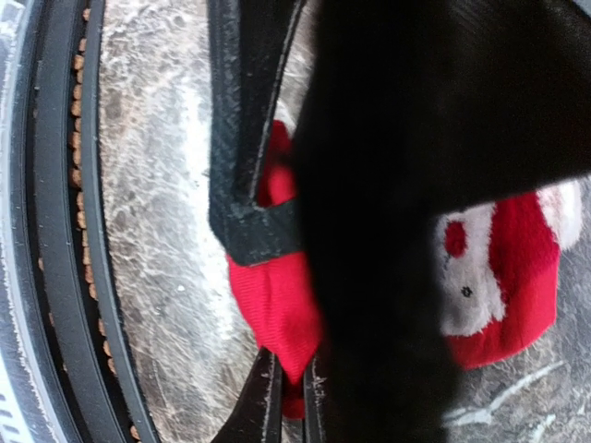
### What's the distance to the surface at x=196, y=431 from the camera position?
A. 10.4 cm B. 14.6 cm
A

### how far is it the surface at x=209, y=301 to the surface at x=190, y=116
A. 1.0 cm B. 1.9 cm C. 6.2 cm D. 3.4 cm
C

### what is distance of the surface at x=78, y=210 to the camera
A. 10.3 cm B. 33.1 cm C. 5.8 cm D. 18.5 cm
A

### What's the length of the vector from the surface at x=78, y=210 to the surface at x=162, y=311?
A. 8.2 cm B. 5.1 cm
B

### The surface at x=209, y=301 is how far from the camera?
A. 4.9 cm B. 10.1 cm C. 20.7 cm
B

